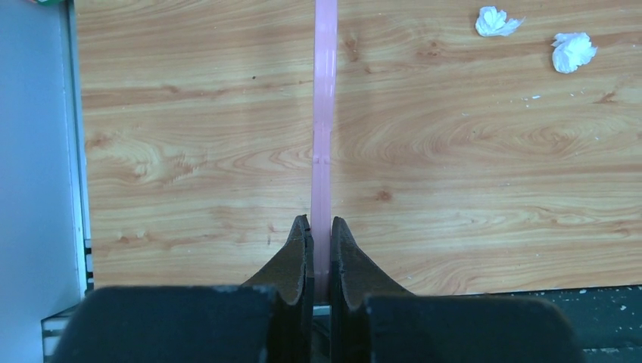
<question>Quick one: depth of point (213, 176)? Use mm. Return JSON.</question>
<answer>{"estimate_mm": 374}</answer>
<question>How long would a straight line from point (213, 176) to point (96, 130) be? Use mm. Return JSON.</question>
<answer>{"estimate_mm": 152}</answer>
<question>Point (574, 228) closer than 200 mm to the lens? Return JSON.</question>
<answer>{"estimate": false}</answer>
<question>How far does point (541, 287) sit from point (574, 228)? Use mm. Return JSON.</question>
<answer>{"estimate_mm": 74}</answer>
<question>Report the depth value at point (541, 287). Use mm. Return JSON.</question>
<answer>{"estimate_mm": 354}</answer>
